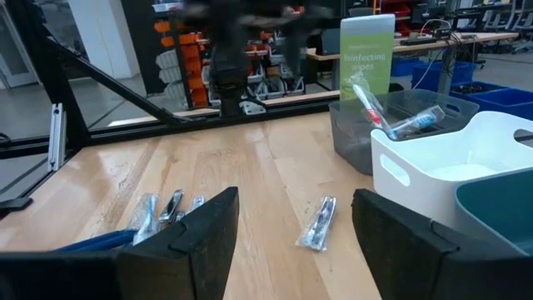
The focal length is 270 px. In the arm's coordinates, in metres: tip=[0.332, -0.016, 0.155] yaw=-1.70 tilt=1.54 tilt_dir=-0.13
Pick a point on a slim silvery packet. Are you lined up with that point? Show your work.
Slim silvery packet: pixel (319, 221)
Going straight down, the gripper lands: below the image
Offset right in the image ≈ 0.034 m
Offset up in the image ≈ 0.177 m
Image right, in the arm's axes = (cos(yaw), sin(yaw)) = (cos(-1.70), sin(-1.70)) = (-0.129, -0.992)
Image up, in the arm's axes = (-sin(yaw), cos(yaw)) = (0.992, -0.129)
Move = offset right · image right + offset up · image up = 0.034 · (-0.129, -0.992) + 0.177 · (0.992, -0.129) = (0.171, -0.057) m
Goal = tip + move = (0.332, -0.016) + (0.171, -0.057) = (0.503, -0.073) m
Length of the move = √(0.171² + (-0.057)²) = 0.180 m
Lined up (within 0.02 m)? 0.180 ≥ 0.02, so no
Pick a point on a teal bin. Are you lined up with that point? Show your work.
Teal bin: pixel (500, 212)
Going straight down, the gripper lands: below the image
Offset right in the image ≈ 0.194 m
Offset up in the image ≈ 0.116 m
Image right, in the arm's axes = (cos(yaw), sin(yaw)) = (cos(-1.70), sin(-1.70)) = (-0.129, -0.992)
Image up, in the arm's axes = (-sin(yaw), cos(yaw)) = (0.992, -0.129)
Move = offset right · image right + offset up · image up = 0.194 · (-0.129, -0.992) + 0.116 · (0.992, -0.129) = (0.090, -0.207) m
Goal = tip + move = (0.332, -0.016) + (0.090, -0.207) = (0.422, -0.223) m
Length of the move = √(0.090² + (-0.207)²) = 0.226 m
Lined up (within 0.02 m)? 0.226 ≥ 0.02, so no
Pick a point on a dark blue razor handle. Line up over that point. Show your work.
Dark blue razor handle: pixel (99, 242)
Going straight down, the gripper lands: below the image
Offset right in the image ≈ -0.224 m
Offset up in the image ≈ 0.154 m
Image right, in the arm's axes = (cos(yaw), sin(yaw)) = (cos(-1.70), sin(-1.70)) = (-0.129, -0.992)
Image up, in the arm's axes = (-sin(yaw), cos(yaw)) = (0.992, -0.129)
Move = offset right · image right + offset up · image up = -0.224 · (-0.129, -0.992) + 0.154 · (0.992, -0.129) = (0.182, 0.202) m
Goal = tip + move = (0.332, -0.016) + (0.182, 0.202) = (0.514, 0.186) m
Length of the move = √(0.182² + 0.202²) = 0.272 m
Lined up already (within 0.02 m)? 0.272 ≥ 0.02, so no
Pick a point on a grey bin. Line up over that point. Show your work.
Grey bin: pixel (391, 125)
Going straight down, the gripper lands: below the image
Offset right in the image ≈ 0.177 m
Offset up in the image ≈ 0.317 m
Image right, in the arm's axes = (cos(yaw), sin(yaw)) = (cos(-1.70), sin(-1.70)) = (-0.129, -0.992)
Image up, in the arm's axes = (-sin(yaw), cos(yaw)) = (0.992, -0.129)
Move = offset right · image right + offset up · image up = 0.177 · (-0.129, -0.992) + 0.317 · (0.992, -0.129) = (0.292, -0.216) m
Goal = tip + move = (0.332, -0.016) + (0.292, -0.216) = (0.624, -0.232) m
Length of the move = √(0.292² + (-0.216)²) = 0.363 m
Lined up already (within 0.02 m)? 0.363 ≥ 0.02, so no
